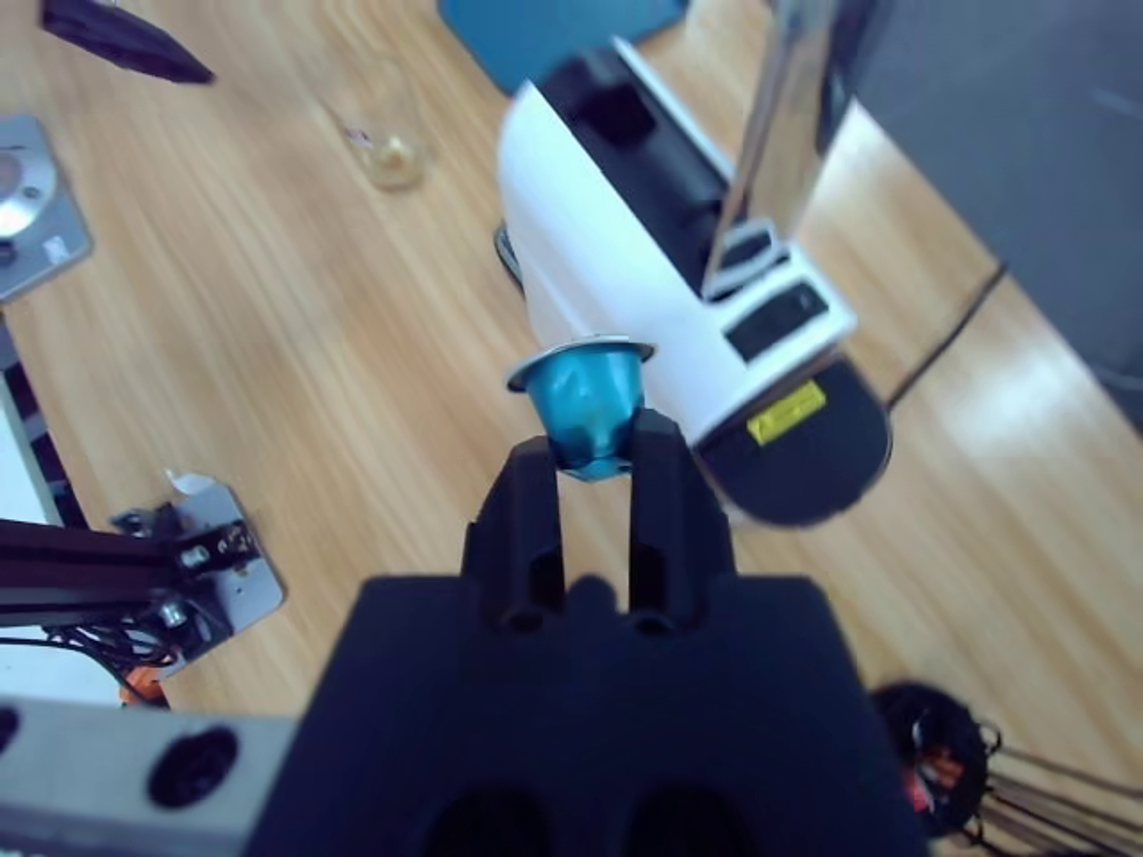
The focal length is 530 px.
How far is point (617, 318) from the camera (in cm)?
27.0
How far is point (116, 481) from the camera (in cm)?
41.8
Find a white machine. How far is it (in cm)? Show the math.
Pixel: (625, 215)
Edges: (513, 105), (846, 508)
Apparent size = sqrt((846 - 513)**2 + (508 - 105)**2) = 523 px
Real size ~ 26.6 cm
Depth = focal length * real size / apparent size = 530 * 26.6 / 523 = 27.0 cm
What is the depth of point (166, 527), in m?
0.387
